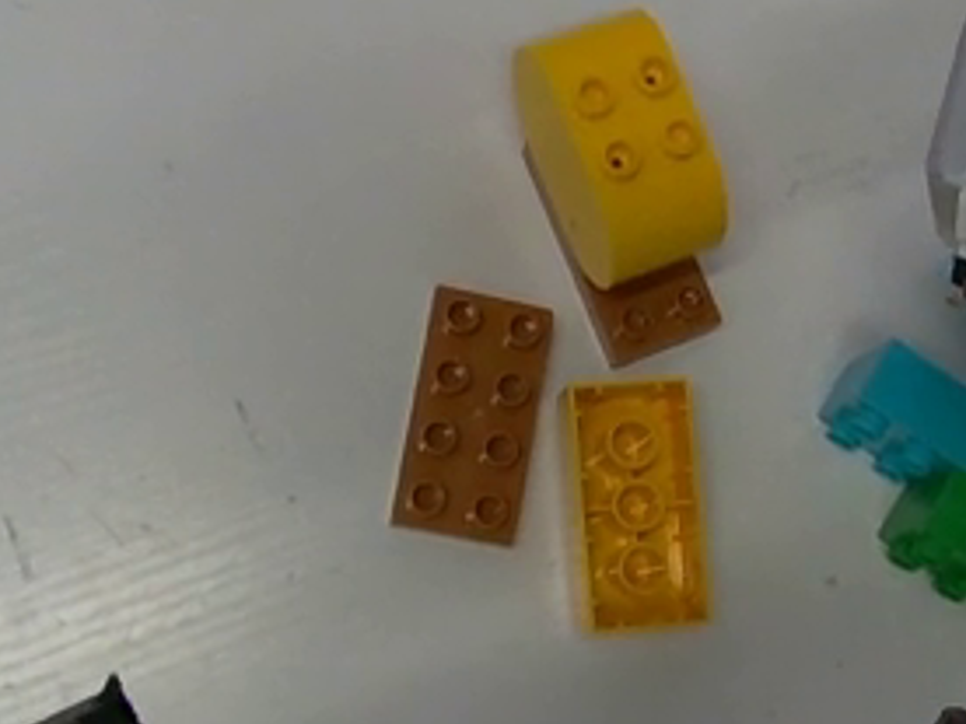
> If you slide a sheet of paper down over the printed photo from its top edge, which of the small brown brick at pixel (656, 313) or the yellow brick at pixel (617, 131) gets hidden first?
the yellow brick
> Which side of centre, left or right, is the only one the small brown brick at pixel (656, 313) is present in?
right
